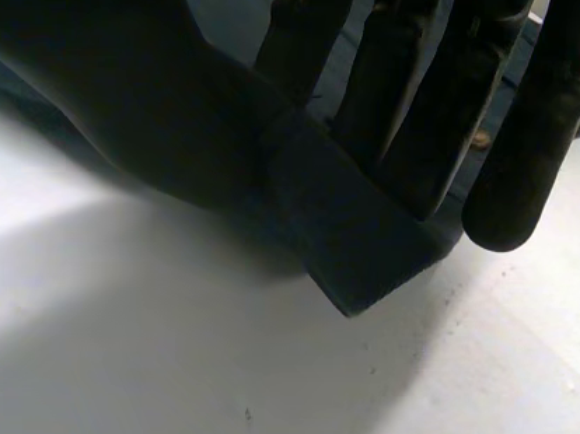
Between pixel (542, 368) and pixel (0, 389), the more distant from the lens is pixel (542, 368).
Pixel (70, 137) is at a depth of 155 mm.
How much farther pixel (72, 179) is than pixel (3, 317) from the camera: 33 mm.
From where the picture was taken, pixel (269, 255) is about 150 mm away.
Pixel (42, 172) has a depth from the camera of 142 mm.
